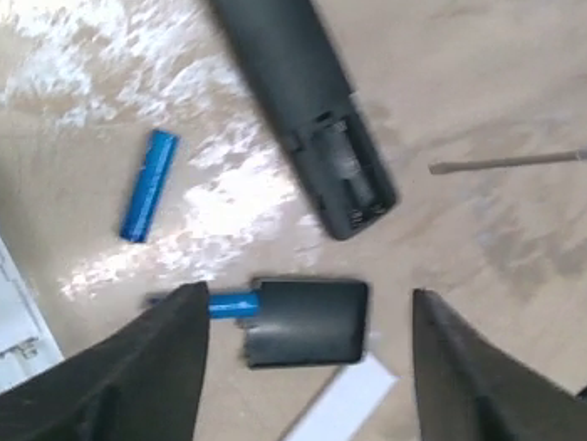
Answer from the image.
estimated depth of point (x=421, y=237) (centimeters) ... 31.2
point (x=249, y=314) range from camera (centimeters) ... 27.3
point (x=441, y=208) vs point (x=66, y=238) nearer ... point (x=66, y=238)
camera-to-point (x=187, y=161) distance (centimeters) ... 25.9
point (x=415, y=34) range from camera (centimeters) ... 29.2
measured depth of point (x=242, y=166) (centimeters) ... 26.9
